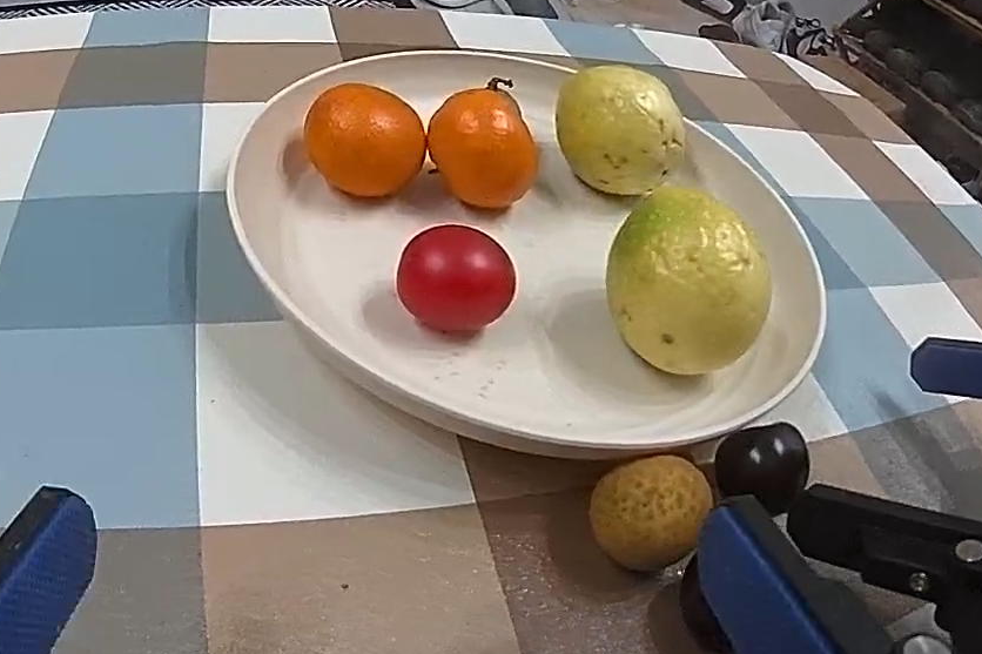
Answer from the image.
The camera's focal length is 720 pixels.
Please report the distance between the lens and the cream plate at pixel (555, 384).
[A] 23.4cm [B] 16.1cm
A

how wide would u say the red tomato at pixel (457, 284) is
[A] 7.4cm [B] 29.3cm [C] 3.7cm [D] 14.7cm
C

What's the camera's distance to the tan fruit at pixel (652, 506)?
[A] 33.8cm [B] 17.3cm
B

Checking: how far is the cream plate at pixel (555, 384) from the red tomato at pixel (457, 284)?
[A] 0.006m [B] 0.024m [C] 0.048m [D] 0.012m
C

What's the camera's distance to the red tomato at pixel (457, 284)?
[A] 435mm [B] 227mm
B

